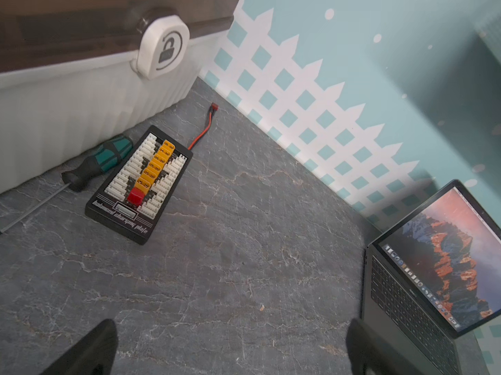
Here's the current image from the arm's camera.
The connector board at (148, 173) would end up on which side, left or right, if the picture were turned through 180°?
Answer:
right
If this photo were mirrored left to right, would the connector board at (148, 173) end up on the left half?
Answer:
no
